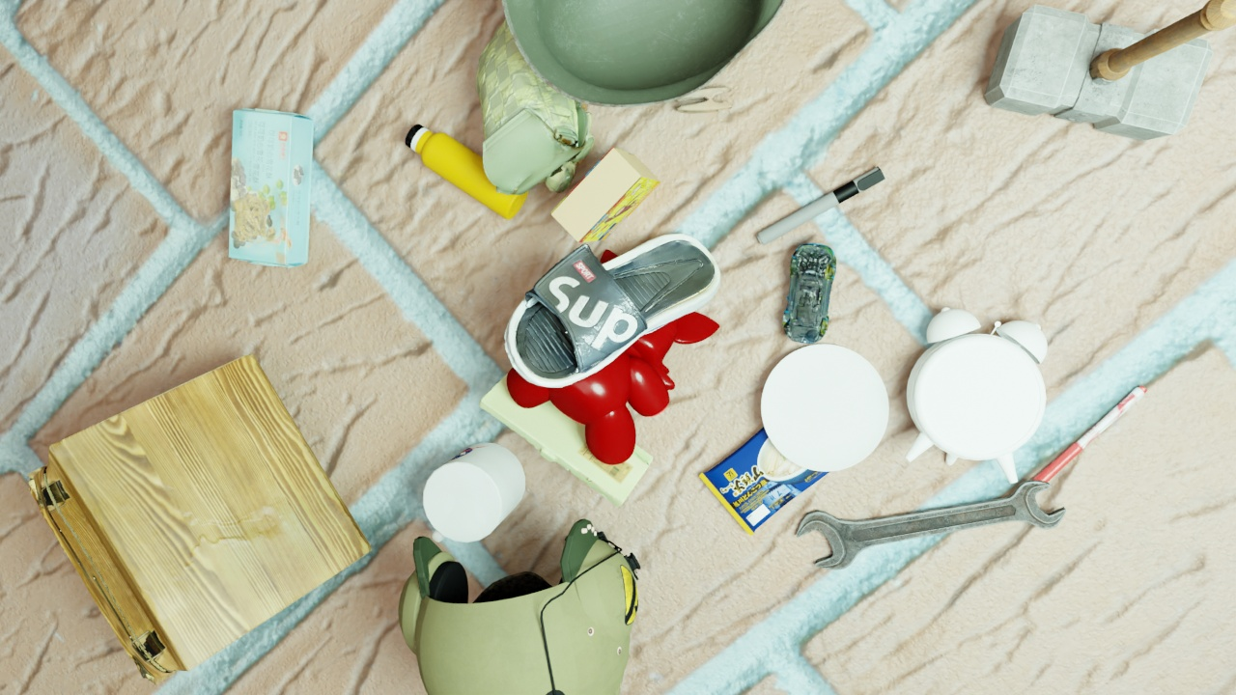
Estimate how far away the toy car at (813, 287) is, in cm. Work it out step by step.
Edges: (816, 243), (802, 343)
Real size ≈ 10.6 cm
Size in pixels = √((816 - 802)² + (343 - 243)²) = 101 px
Focal length ≈ 890 px
Distance from the camera = focal length × real size / size in pixels = 890 × 10.6 / 101 = 93.4 cm
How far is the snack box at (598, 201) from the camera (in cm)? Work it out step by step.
Edges: (640, 161), (568, 233)
Real size ≈ 10.5 cm
Size in pixels = √((640 - 568)² + (233 - 161)²) = 102 px
Distance from the camera = focal length × real size / size in pixels = 890 × 10.5 / 102 = 91.6 cm
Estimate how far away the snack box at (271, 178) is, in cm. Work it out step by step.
Edges: (275, 110), (269, 266)
Real size ≈ 18.0 cm
Size in pixels = √((275 - 269)² + (266 - 110)²) = 156 px
Distance from the camera = focal length × real size / size in pixels = 890 × 18.0 / 156 = 102.7 cm
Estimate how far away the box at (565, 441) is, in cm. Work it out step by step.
Edges: (492, 387), (638, 483)
Real size ≈ 19.2 cm
Size in pixels = √((638 - 492)² + (483 - 387)²) = 175 px
Distance from the camera = focal length × real size / size in pixels = 890 × 19.2 / 175 = 97.6 cm
